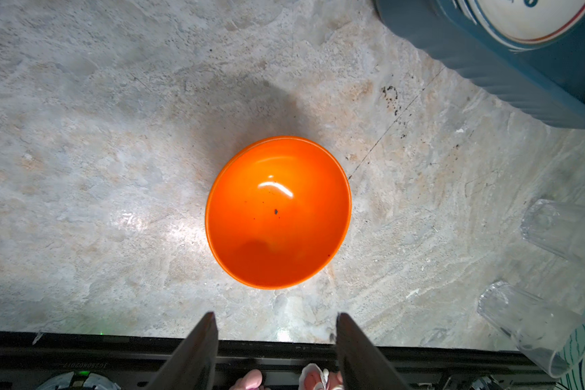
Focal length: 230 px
The camera sees the orange bowl at 277,213 at a depth of 22.0 cm.
The off-center distance of the orange bowl at 277,213 from the gripper centerline is 0.4 cm to the right.
